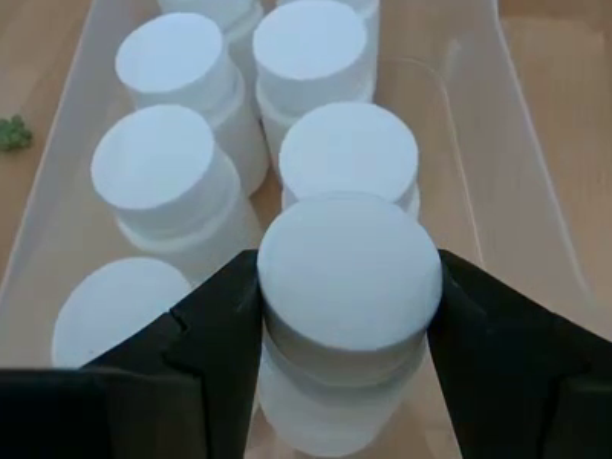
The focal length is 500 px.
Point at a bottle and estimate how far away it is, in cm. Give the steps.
Location: (164, 175)
Endpoints: (118, 227), (228, 158)
Span in the image = √((228 - 118)² + (227 - 158)²) = 130 px
Actual span ≈ 3.7 cm
Depth = focal length × actual span / span in the image = 500 × 3.7 / 130 = 14.2 cm
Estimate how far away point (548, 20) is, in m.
0.25
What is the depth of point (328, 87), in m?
0.15
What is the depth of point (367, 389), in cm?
9.6
